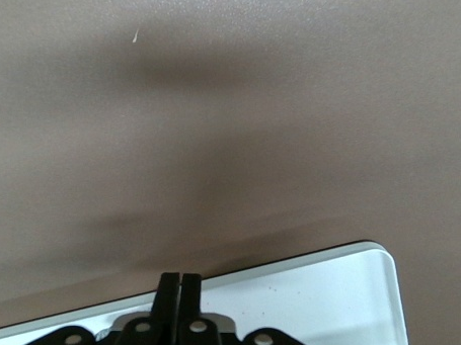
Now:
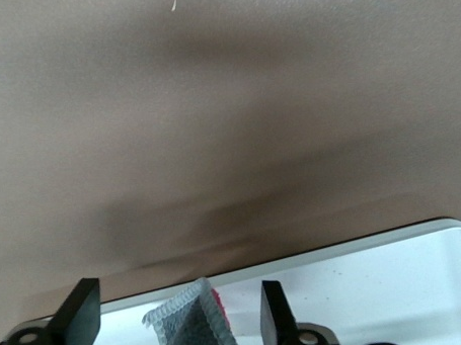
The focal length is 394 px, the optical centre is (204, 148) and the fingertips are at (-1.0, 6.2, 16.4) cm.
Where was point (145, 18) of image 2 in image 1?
[107, 47]
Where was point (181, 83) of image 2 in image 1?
[138, 108]
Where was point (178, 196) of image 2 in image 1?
[128, 213]
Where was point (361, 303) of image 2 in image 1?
[292, 317]
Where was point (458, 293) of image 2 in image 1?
[377, 309]
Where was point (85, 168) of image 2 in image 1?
[39, 183]
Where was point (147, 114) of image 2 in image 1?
[103, 135]
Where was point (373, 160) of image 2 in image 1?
[306, 187]
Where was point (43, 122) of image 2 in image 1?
out of view
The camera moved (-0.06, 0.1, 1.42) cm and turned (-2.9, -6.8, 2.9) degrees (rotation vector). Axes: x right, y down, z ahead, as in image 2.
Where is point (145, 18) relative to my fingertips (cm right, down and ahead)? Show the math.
In image 1: (107, 47)
Lens distortion: small
Without the rotation = (107, 47) rotated by (2.9, 6.8, -2.9) degrees = (149, 32)
Disparity in y = 32 - 18 = 14 px
Pixels from centre = 32 - 148 = -116 px
Depth = (focal length * move down - pixels from centre * move ahead) / disparity = (394 * 0.1 - (-116) * 1.42) / 14 = (39.4 - (-164.72)) / 14 = 204.12 / 14 = 14.6 cm
Right of the camera = (x - centre x) * depth / focal length = (145 - 204) * 14.6 / 394 = -2.2 cm
Down from the camera = (y - centre y) * depth / focal length = (18 - 148) * 14.6 / 394 = -4.8 cm
Offset = (right, down, depth) - fingertips = (-2.2, -4.8, 14.6) - (-1.0, 6.2, 16.4) = (-1.2, -11.0, -1.8) cm
If I closed now, would that point be between the fingertips? no
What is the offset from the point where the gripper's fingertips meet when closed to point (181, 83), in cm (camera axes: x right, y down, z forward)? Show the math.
In image 1: (138, 108)
Lens distortion: small
Without the rotation = (138, 108) rotated by (2.9, 6.8, -2.9) degrees = (183, 91)
Disparity in y = 91 - 83 = 8 px, too small to triangulate
Depth by eye ~ 16.1 cm
Right of the camera = (x - centre x) * depth / focal length = (181 - 204) * 16.1 / 394 = -0.9 cm
Down from the camera = (y - centre y) * depth / focal length = (83 - 148) * 16.1 / 394 = -2.7 cm
Offset = (right, down, depth) - fingertips = (-0.9, -2.7, 16.1) - (-1.0, 6.2, 16.4) = (0.1, -8.9, -0.3) cm
If I closed now, would that point be between the fingertips? no
